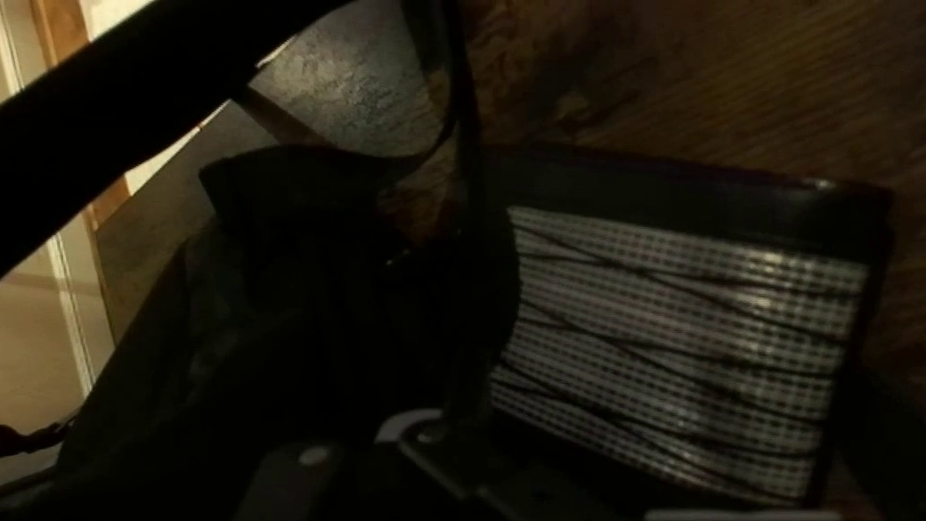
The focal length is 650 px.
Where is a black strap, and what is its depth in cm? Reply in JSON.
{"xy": [135, 107], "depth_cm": 22.4}
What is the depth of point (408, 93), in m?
0.245
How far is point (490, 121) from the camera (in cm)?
22.1
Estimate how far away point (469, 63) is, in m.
0.223
